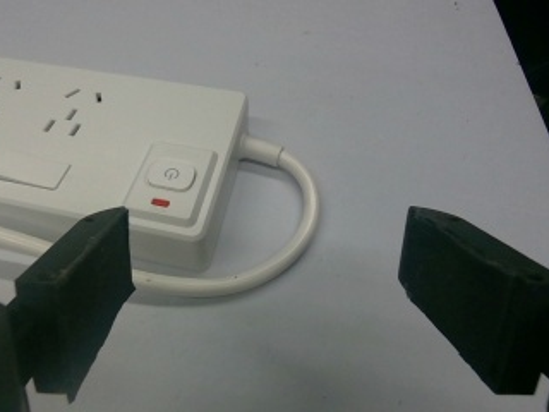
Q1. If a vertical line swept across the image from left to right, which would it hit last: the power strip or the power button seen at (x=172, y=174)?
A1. the power button

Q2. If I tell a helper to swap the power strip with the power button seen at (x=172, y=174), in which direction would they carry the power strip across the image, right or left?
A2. right

